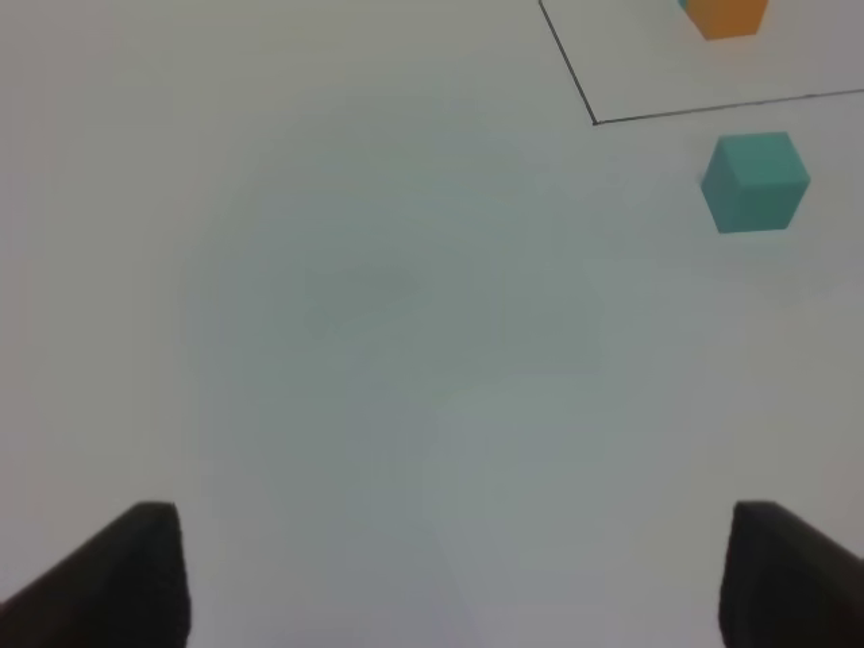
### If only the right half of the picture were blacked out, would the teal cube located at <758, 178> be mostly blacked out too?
yes

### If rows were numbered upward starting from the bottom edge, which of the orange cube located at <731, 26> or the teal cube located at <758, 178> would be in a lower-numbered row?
the teal cube

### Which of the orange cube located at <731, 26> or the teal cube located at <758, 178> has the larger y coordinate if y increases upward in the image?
the orange cube

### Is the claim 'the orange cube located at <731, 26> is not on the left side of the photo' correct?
yes

